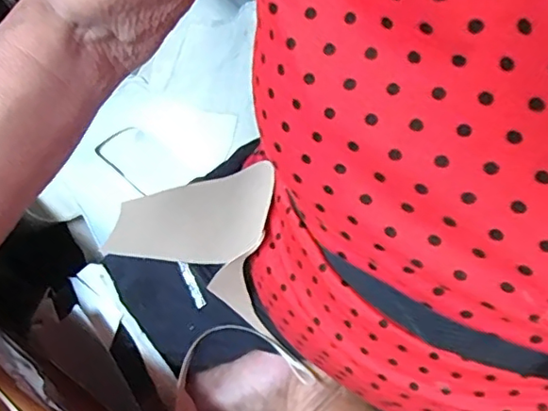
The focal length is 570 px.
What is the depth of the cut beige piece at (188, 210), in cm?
44.8
